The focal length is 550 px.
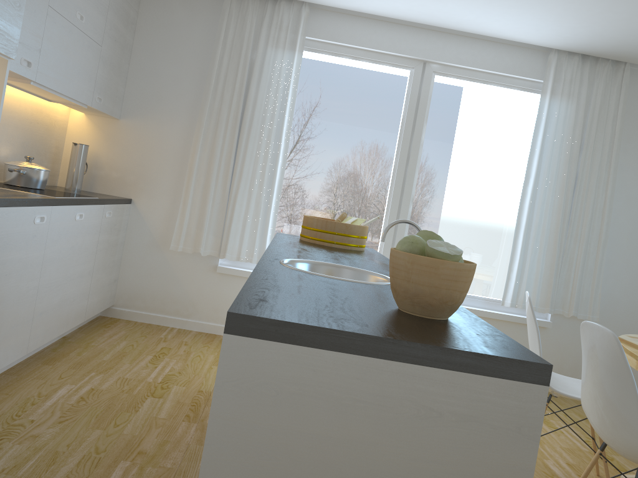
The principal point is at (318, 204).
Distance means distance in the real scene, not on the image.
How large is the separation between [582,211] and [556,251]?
15.3 inches

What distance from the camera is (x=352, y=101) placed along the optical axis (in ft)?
14.8

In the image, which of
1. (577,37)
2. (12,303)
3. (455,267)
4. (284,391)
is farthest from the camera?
(577,37)

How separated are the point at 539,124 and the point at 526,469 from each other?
3.89 m

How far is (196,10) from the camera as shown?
4.37 metres

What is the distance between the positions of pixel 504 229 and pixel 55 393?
3.46m

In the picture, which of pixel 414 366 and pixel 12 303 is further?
pixel 12 303

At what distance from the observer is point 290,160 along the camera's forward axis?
4500 millimetres

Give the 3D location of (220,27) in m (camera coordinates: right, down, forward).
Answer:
(-0.77, -1.38, 4.30)

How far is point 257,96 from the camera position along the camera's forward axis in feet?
14.1

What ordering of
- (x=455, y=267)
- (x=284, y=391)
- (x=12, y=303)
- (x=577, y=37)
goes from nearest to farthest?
(x=284, y=391) → (x=455, y=267) → (x=12, y=303) → (x=577, y=37)

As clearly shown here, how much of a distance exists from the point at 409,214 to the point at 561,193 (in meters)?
1.21

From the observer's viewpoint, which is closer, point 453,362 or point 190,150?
point 453,362

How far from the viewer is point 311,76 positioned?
4501mm

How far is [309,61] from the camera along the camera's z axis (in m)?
4.50

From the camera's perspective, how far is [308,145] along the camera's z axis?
4504 millimetres

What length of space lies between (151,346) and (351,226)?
1.77m

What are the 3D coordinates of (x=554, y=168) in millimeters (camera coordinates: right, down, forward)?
(1880, -286, 4395)

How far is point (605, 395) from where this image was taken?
79.9 inches

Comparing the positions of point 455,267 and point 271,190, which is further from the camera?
point 271,190

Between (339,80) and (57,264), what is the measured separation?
254cm

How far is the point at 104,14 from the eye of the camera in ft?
12.1

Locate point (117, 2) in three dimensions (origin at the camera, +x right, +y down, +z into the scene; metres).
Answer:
(-1.42, -1.43, 3.89)
